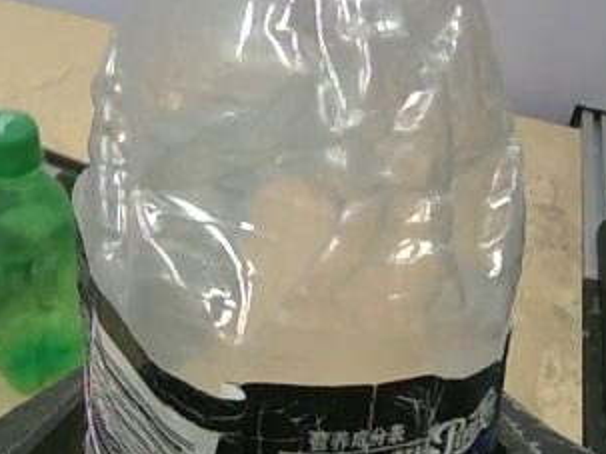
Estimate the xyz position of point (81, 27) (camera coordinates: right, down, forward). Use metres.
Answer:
(-0.225, -0.202, 0.805)

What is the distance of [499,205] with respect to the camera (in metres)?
0.089

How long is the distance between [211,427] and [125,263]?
19 millimetres

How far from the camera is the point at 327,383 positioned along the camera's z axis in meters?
0.079

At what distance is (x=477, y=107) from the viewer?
0.086 metres

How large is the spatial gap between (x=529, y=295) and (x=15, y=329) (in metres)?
0.340

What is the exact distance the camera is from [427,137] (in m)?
0.081

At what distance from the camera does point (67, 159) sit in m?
0.584

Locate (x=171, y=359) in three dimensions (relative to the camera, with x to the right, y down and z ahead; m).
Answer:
(-0.014, 0.014, 0.080)

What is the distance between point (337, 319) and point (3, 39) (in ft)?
2.534

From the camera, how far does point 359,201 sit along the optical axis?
3.09 inches

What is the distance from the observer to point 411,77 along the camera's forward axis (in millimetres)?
81

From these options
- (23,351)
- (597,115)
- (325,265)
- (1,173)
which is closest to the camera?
(325,265)

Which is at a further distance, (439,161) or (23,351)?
(23,351)

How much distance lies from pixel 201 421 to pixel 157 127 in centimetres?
3.1

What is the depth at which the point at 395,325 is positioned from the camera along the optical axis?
0.262 feet

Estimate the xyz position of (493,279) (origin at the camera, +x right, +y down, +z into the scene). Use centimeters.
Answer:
(2.2, 0.6, 8.8)

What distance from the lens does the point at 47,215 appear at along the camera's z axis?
1.254 feet

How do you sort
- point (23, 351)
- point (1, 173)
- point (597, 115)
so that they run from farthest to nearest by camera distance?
1. point (597, 115)
2. point (23, 351)
3. point (1, 173)

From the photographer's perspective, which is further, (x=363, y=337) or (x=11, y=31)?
(x=11, y=31)

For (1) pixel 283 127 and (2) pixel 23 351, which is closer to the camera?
(1) pixel 283 127
